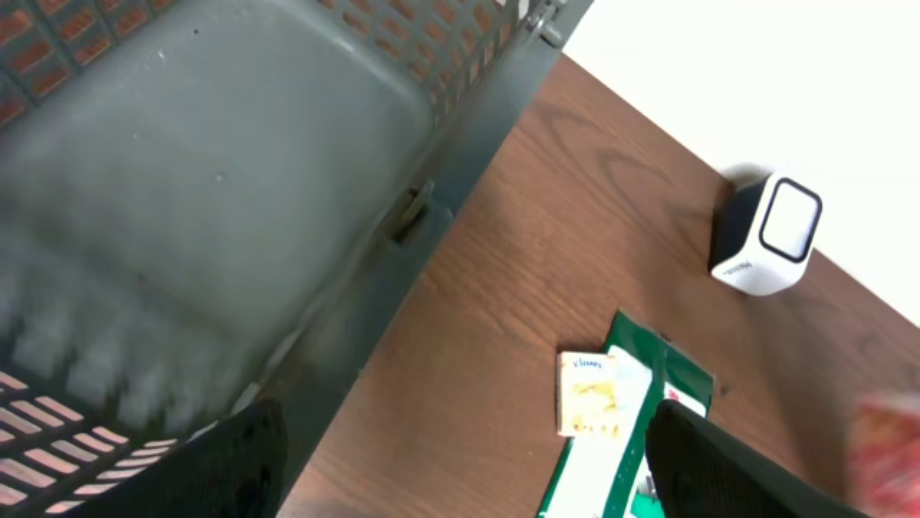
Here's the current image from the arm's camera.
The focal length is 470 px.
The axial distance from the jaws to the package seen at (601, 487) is 21.8 centimeters.
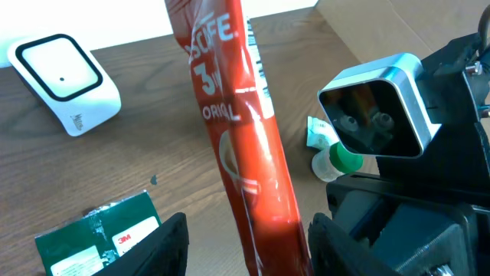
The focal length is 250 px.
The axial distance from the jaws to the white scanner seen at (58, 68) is 27.2 centimeters.
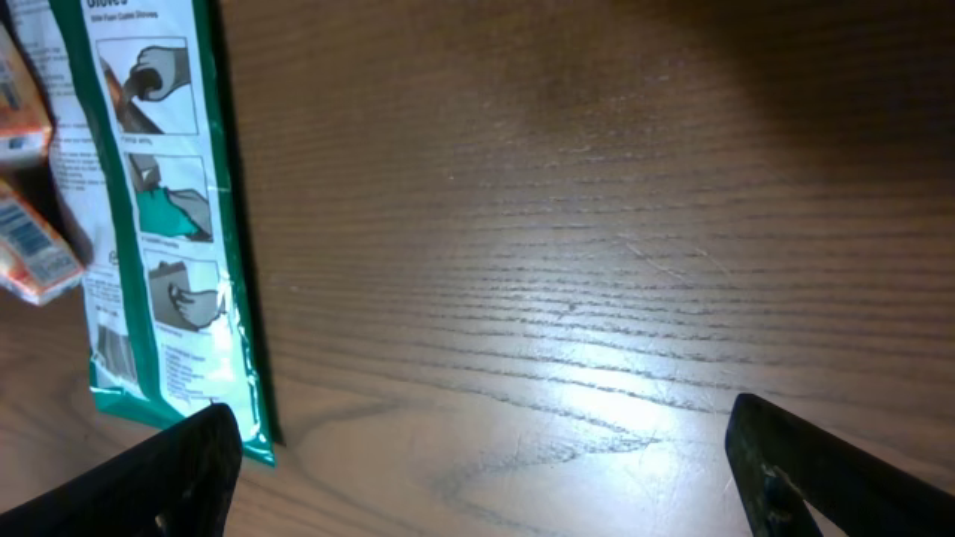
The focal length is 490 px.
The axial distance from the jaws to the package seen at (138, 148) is 14.8 centimeters.
